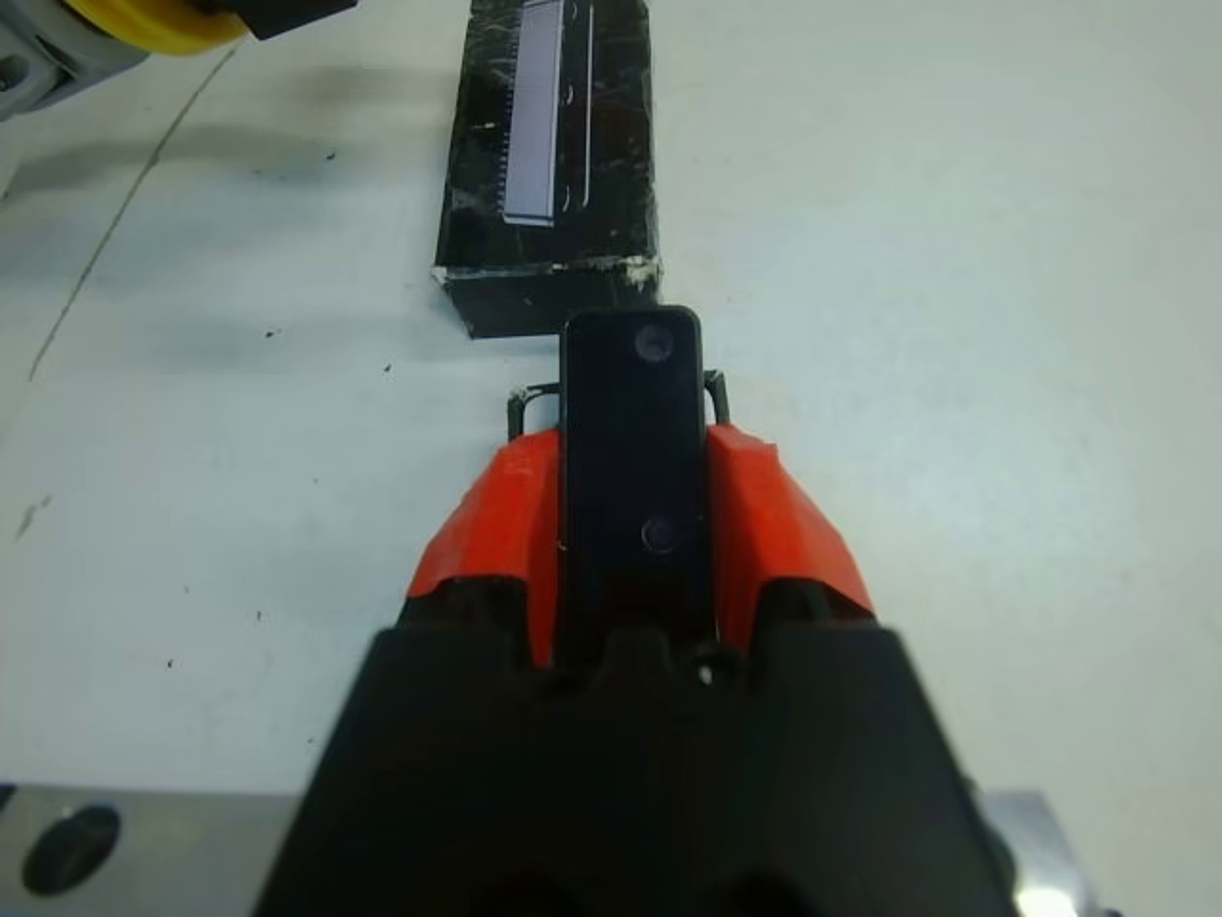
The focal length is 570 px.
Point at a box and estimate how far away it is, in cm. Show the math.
Pixel: (548, 214)
Edge pixels: (449, 169), (652, 169)
Size in the image = 652 − 449 = 203 px
Real size ≈ 5.4 cm
Depth = focal length × real size ÷ size in the image = 570 × 5.4 ÷ 203 = 15.2 cm
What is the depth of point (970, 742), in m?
0.123
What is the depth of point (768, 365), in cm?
15.6
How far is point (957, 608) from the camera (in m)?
0.133
